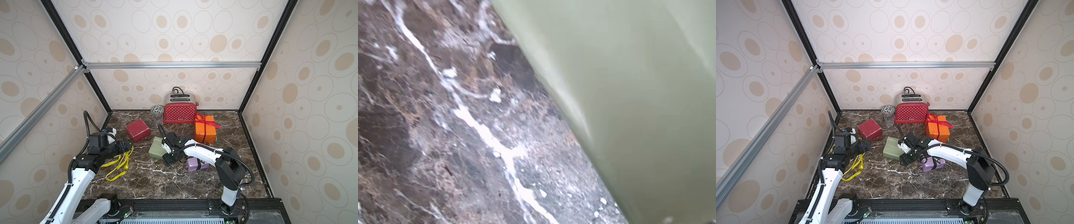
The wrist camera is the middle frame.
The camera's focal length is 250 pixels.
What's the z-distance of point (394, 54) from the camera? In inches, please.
Point (394, 54) sits about 8.0 in away.

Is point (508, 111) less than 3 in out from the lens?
no

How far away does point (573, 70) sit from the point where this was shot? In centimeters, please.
Point (573, 70) sits about 8.8 cm away.

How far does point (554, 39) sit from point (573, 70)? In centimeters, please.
roughly 1.2 cm

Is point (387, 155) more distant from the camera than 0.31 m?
no

